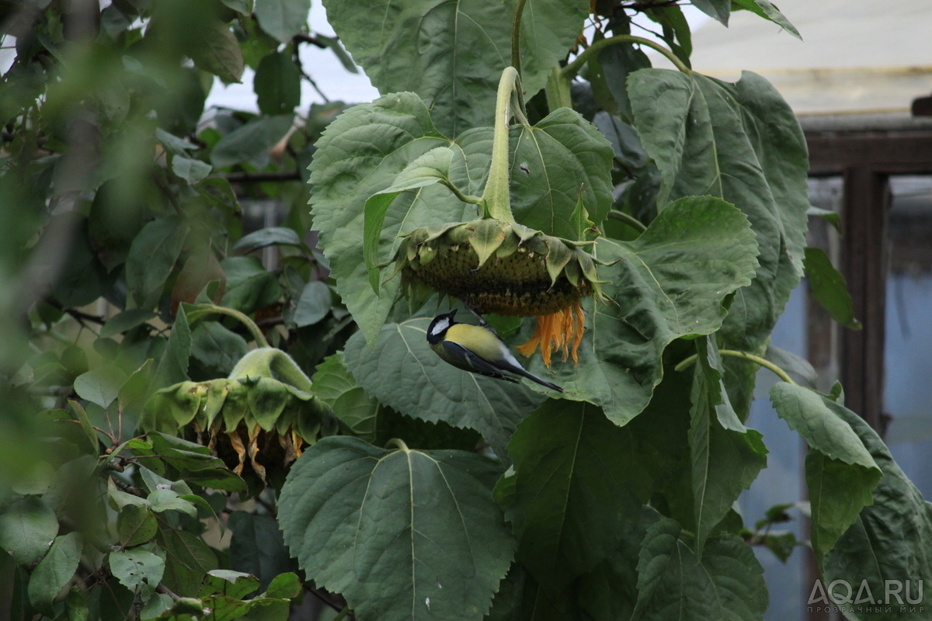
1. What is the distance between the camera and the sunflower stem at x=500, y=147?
Around 47.3 in.
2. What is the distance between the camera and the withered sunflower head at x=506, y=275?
Around 45.4 in.
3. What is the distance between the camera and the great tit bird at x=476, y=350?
Around 48.7 in.
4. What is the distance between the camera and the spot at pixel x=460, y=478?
Around 58.0 in.
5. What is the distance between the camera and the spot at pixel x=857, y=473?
Around 58.6 in.
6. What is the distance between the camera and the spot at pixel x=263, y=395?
Around 57.0 in.
